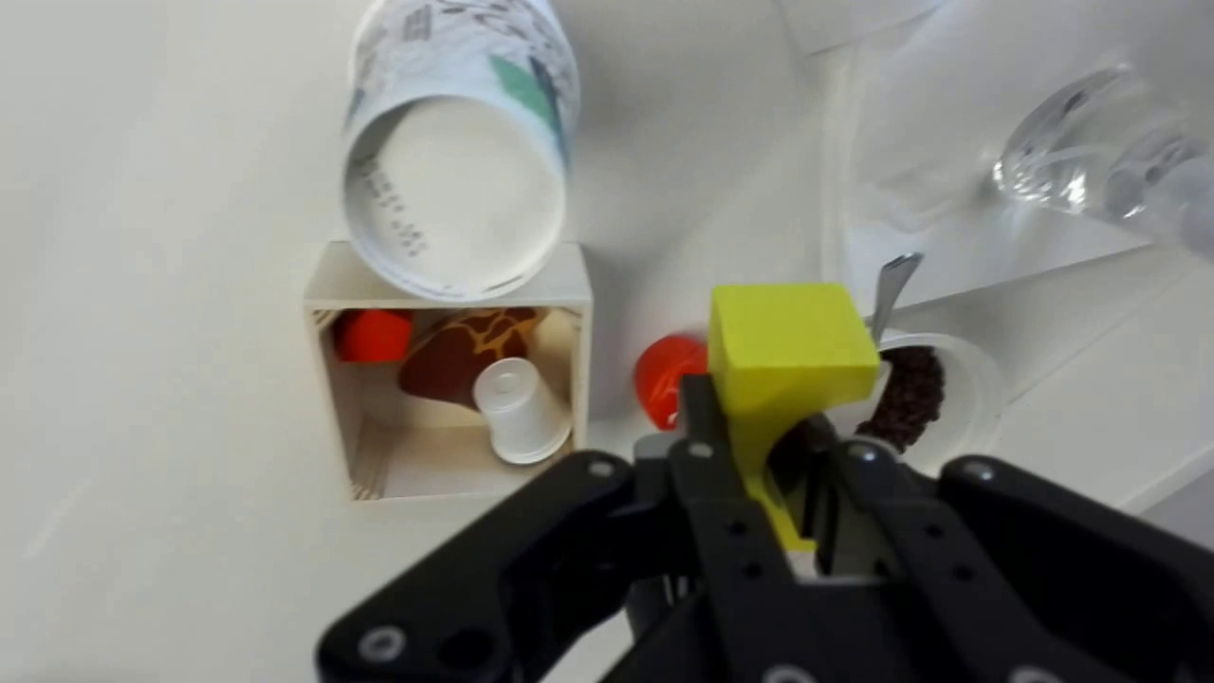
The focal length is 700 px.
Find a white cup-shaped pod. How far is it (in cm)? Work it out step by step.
Position in the image: (524, 414)
Opposite edges: (490, 433), (550, 388)
Apparent size = sqrt((550 - 490)**2 + (433 - 388)**2) = 75 px
True size ~ 4.2 cm
Depth = focal length * true size / apparent size = 700 * 4.2 / 75 = 39.2 cm
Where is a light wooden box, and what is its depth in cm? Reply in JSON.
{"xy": [414, 439], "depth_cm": 42.1}
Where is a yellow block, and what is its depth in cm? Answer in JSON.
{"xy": [794, 361], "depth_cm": 13.4}
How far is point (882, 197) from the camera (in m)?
0.386
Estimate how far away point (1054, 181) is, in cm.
35.9
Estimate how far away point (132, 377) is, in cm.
38.4
